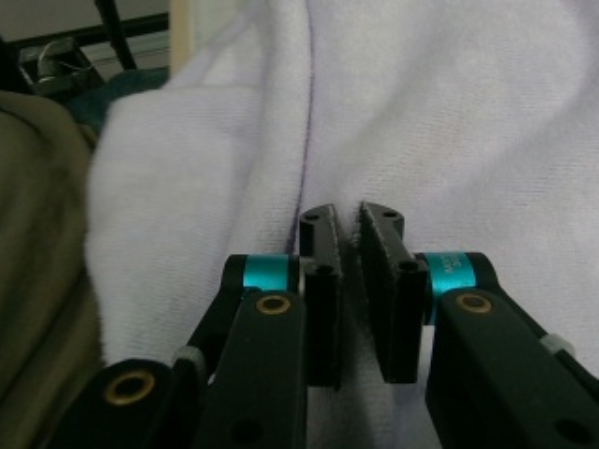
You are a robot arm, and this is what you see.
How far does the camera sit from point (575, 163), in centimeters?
Around 14.6 centimeters.
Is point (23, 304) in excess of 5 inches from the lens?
yes
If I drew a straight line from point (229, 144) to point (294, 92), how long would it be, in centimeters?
That's roughly 3.4 centimeters.
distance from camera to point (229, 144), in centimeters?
About 16.6 centimeters from the camera.
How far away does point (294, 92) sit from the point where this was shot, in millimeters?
About 163 millimeters from the camera.
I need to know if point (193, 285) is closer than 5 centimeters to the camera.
no
